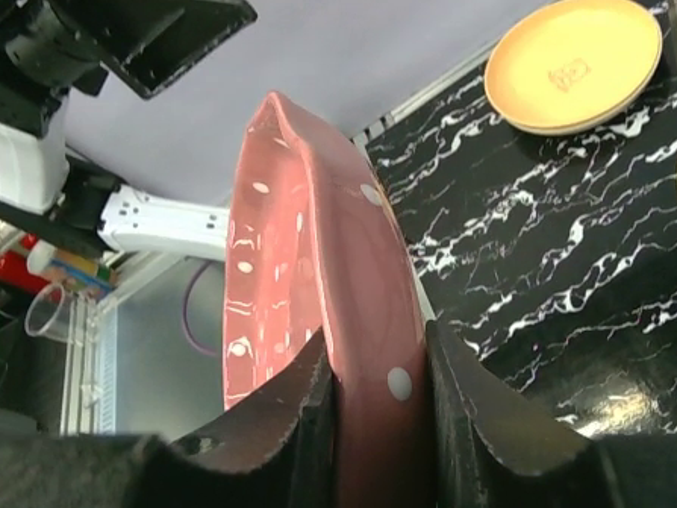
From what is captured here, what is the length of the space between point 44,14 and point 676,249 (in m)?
0.54

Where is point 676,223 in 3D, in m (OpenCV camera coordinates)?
(0.324, -0.029, 0.539)

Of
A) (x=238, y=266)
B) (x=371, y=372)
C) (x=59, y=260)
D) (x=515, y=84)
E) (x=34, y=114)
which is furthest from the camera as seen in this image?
(x=59, y=260)

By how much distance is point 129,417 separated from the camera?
0.89 m

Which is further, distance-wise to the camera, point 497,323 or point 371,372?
point 497,323

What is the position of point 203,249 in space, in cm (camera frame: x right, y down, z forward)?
(-14.8, -0.5, 67.5)

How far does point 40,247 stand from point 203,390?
0.42 metres

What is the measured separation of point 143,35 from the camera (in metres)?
0.34

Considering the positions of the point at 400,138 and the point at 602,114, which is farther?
the point at 400,138

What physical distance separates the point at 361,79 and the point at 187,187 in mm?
328

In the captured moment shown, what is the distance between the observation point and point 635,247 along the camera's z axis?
0.55 metres

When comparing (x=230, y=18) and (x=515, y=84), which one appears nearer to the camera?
(x=230, y=18)

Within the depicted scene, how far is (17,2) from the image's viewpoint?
39.8 centimetres

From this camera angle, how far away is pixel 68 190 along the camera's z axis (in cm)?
69.2

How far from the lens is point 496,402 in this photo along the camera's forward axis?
8.7cm

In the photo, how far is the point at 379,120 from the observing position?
888 mm

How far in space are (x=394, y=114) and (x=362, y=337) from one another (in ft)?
2.57

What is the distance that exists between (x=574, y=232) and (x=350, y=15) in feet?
1.44

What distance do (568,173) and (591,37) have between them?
184 millimetres

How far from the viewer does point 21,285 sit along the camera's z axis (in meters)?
2.70

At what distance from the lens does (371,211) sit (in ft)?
0.43

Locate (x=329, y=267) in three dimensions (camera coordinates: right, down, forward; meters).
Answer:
(-0.002, 0.003, 0.117)

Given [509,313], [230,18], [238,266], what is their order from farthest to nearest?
[509,313]
[230,18]
[238,266]
